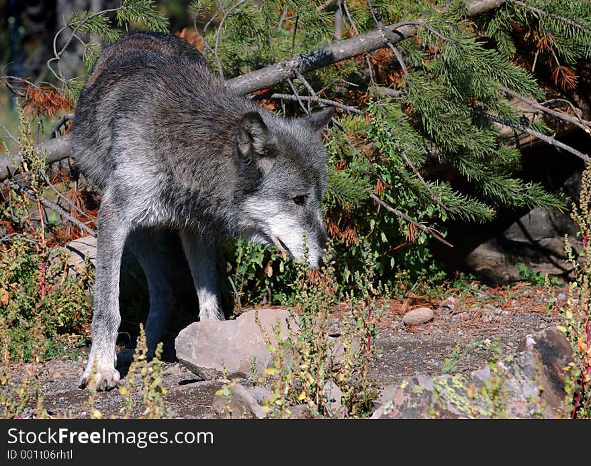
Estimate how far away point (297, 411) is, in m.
7.699
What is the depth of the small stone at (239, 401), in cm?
781.2
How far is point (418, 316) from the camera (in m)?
12.898
